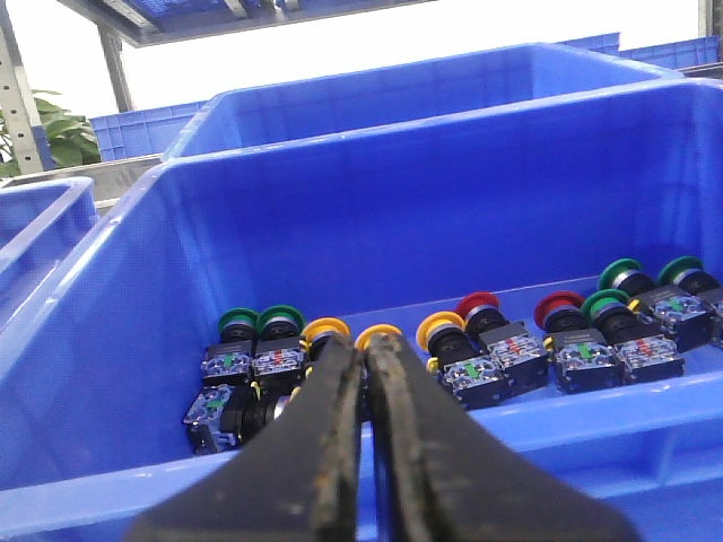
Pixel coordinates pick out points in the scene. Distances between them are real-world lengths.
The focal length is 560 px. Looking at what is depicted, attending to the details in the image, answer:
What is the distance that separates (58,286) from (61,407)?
2.17 inches

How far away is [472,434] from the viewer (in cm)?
7.4

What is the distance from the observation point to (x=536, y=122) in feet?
1.37

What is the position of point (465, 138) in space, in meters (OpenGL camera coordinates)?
(0.078, 0.082, -0.418)

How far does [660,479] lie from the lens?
0.578 ft

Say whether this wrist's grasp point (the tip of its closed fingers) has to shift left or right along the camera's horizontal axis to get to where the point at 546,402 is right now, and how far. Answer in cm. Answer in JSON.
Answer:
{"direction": "right", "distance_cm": 5.1}

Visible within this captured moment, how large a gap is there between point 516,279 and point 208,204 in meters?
0.26

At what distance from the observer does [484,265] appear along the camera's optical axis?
0.47 meters

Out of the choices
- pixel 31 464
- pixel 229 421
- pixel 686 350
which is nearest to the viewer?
pixel 31 464

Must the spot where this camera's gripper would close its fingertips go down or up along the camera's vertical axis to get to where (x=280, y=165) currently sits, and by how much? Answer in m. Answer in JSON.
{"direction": "up", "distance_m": 0.095}

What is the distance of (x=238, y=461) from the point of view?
0.07 m

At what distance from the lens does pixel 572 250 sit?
0.47m

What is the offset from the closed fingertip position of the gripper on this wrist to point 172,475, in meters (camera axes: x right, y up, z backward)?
(-0.051, -0.029, -0.036)

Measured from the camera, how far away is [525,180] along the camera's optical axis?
0.44m

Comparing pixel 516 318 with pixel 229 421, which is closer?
pixel 229 421

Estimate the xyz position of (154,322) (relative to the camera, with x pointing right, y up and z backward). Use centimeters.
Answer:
(-12.4, -4.4, -33.3)

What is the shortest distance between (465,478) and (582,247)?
44.0cm

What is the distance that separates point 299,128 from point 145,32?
4.262 ft

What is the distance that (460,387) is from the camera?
353 millimetres

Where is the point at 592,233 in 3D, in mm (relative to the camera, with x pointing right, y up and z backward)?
(190, 12, -462)

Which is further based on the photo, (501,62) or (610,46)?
(610,46)

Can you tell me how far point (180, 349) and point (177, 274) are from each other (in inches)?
2.09

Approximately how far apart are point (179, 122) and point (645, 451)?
1.34 metres

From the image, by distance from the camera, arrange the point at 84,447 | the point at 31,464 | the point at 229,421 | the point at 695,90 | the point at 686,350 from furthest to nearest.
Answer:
the point at 695,90 > the point at 686,350 > the point at 229,421 > the point at 84,447 > the point at 31,464

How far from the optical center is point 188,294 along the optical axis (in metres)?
0.40

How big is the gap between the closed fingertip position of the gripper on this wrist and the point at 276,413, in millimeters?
244

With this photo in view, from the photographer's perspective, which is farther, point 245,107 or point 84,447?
point 245,107
